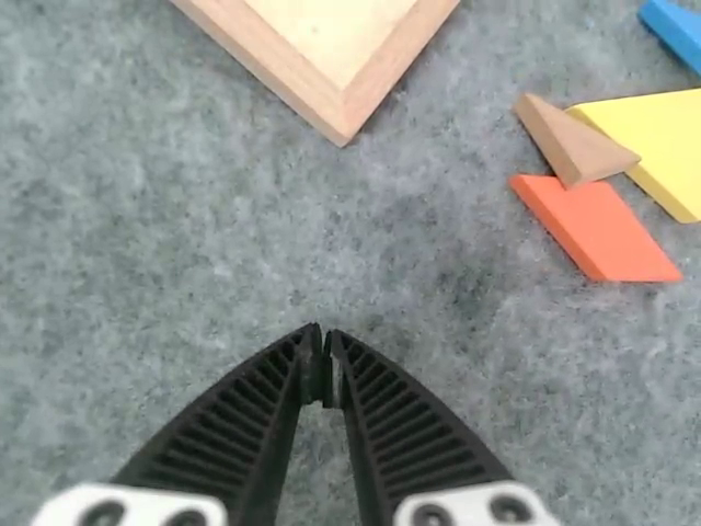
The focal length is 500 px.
Not the pixel distance, the real one: how far is point 297,381 from point 357,401? 1.7 cm
Tell me how far it is between point 599,378 and point 498,111. 9.9 cm
Let me check the distance from point 370,175 to point 62,322. 9.1 cm
Tell me: point 498,111 or point 357,401, which is nearer the camera? Point 357,401
What's the range from the camera to point 599,378? 17.4 cm
How far away from the viewer does point 370,175 sit? 15.1 cm
Estimate depth: point 297,381. 11.5 cm
How much extra distance from the camera does point 62,322 have compared with point 381,502? 4.3 cm
